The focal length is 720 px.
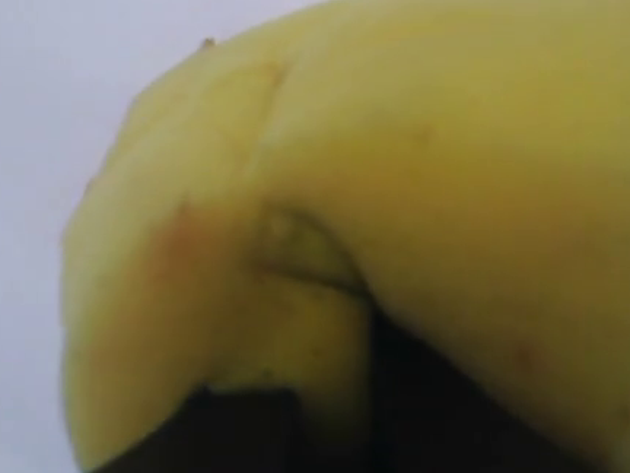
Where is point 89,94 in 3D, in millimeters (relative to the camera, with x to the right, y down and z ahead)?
(-40, -25, 126)

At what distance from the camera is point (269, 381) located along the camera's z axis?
0.298ft

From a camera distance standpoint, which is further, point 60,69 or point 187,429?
point 60,69

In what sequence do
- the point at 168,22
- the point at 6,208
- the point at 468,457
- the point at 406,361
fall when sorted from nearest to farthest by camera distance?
1. the point at 468,457
2. the point at 406,361
3. the point at 168,22
4. the point at 6,208

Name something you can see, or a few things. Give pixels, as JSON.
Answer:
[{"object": "foam", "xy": [445, 194]}]

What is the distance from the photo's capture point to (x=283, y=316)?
92mm

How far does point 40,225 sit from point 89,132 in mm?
24

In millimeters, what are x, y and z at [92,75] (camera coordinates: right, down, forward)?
(-39, -28, 124)

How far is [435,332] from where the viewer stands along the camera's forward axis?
0.101 meters

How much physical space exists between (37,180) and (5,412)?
62 millimetres

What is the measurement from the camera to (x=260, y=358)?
0.300ft

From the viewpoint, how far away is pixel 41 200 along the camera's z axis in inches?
5.44

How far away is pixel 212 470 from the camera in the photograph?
2.69 inches

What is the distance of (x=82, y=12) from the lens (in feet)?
0.389

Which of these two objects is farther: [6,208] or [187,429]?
[6,208]

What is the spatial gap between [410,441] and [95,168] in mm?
84

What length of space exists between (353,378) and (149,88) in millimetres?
62

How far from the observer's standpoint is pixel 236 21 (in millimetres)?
114
